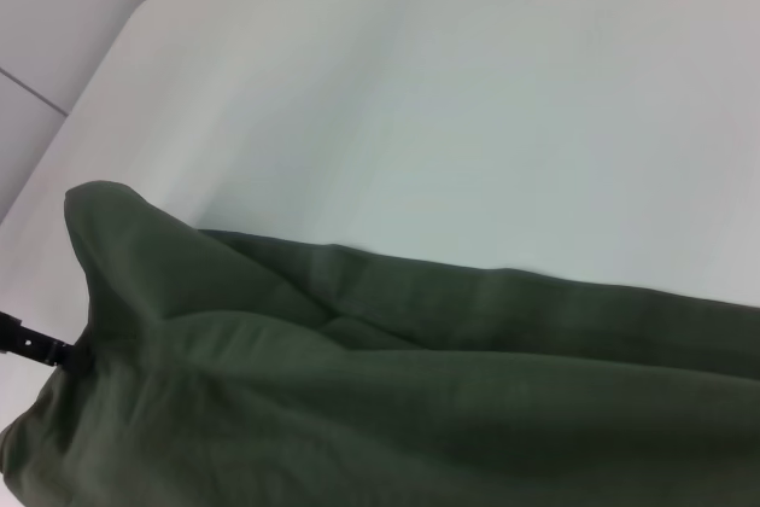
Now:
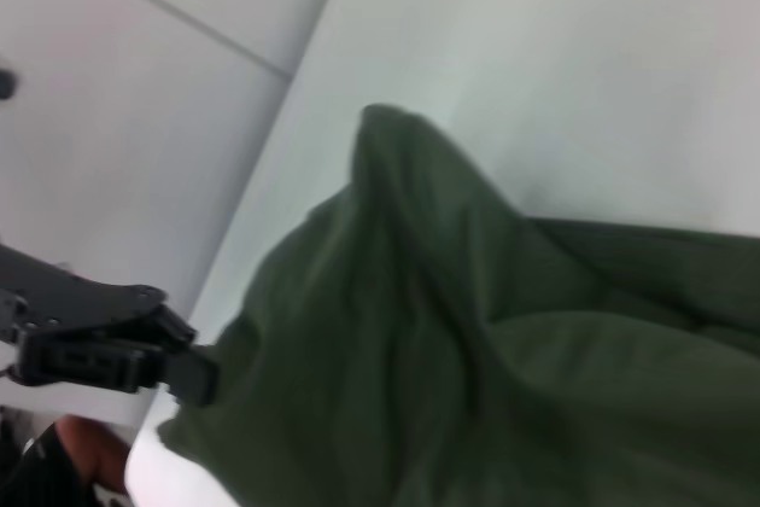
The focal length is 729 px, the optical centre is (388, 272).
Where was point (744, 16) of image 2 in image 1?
[389, 103]
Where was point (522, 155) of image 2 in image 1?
[239, 193]
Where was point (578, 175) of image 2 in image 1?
[275, 210]
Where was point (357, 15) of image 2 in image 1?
[128, 68]
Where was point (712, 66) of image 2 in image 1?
[366, 137]
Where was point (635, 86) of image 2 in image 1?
[319, 146]
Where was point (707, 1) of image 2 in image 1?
[369, 91]
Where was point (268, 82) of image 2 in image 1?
[38, 118]
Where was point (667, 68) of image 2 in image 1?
[340, 135]
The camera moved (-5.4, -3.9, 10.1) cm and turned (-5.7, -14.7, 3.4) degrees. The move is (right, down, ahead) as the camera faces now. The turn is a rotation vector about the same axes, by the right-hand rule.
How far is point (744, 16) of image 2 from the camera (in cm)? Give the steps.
In image 1: (389, 103)
Lens distortion: small
Without the rotation = (389, 103) rotated by (5.7, 14.7, -3.4) degrees = (570, 12)
Disparity in x = 570 − 744 = -174 px
Pixels from centre = 570 − 388 = 182 px
Depth = (focal length × move right − pixels from centre × move ahead) / disparity = (729 × (-5.4) − 182 × 10.1) / (-174) = (-3936.6 − 1838.2) / (-174) = -5774.8 / (-174) = 33.2 cm
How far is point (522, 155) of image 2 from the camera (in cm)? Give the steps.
In image 1: (239, 193)
Lens distortion: small
Without the rotation = (239, 193) rotated by (5.7, 14.7, -3.4) degrees = (421, 124)
Disparity in x = 421 − 522 = -101 px
Pixels from centre = 421 − 388 = 33 px
Depth = (focal length × move right − pixels from centre × move ahead) / disparity = (729 × (-5.4) − 33 × 10.1) / (-101) = (-3936.6 − 333.3) / (-101) = -4269.9 / (-101) = 42.3 cm
